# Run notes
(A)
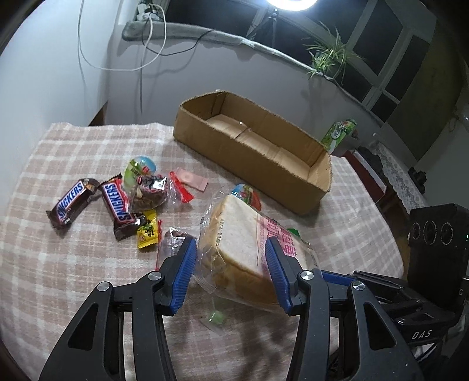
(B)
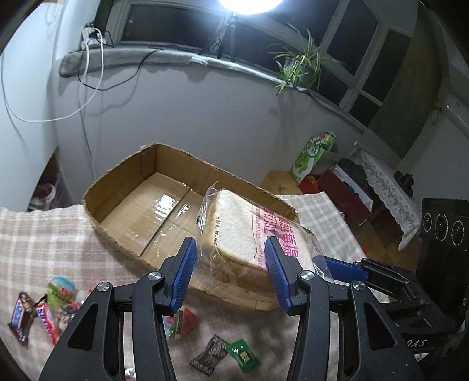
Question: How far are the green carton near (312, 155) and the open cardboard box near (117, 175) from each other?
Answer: 85 cm

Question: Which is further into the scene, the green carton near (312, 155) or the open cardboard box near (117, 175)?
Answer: the green carton

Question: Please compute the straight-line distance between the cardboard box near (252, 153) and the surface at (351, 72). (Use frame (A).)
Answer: 199 cm

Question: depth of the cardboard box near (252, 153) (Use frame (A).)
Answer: 23 cm

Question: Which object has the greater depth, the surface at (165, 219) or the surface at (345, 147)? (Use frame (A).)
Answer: the surface at (345, 147)

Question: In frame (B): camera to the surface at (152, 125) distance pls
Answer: 53 cm

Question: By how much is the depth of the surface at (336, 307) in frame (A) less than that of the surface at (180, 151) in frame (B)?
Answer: 21 cm

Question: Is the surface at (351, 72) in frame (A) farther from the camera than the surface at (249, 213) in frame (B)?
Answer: yes

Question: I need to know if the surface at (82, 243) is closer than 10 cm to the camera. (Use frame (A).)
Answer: no

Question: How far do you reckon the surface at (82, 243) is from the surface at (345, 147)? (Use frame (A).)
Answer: 112 cm

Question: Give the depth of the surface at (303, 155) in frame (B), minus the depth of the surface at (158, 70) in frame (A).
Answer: 38 cm

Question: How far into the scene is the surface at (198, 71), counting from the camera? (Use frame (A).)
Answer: 54 cm

